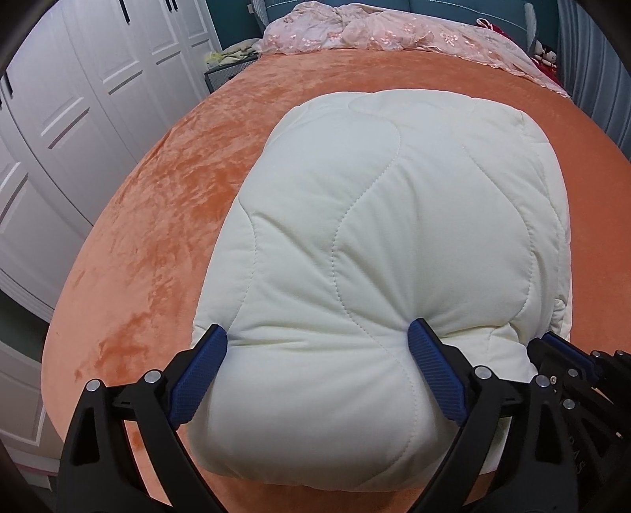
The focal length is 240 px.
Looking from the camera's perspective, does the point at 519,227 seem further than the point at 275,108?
No

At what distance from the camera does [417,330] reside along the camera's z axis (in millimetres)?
100

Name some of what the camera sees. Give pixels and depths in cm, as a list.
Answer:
- folded cream quilt [394,245]: 11.2 cm
- orange bedspread [157,220]: 27.9 cm

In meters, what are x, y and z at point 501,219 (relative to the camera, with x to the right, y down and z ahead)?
(0.097, -0.019, 0.097)

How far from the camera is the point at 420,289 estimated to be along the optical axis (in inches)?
4.27

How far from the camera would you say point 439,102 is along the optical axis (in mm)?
145

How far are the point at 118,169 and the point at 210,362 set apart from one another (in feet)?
3.951

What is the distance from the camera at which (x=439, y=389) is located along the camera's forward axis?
0.072m

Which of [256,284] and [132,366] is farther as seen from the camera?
[132,366]

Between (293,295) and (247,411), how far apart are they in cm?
5.9

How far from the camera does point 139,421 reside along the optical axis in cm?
4.3

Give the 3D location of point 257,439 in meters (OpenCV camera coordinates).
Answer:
(-0.026, 0.083, 0.085)

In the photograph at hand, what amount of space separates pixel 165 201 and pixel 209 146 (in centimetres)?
13.5

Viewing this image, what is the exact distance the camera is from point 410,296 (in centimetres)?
10.9

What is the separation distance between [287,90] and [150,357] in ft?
1.961

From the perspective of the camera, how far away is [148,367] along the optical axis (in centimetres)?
16.7

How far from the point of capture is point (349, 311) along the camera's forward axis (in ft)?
0.362

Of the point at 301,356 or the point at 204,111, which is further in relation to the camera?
the point at 204,111
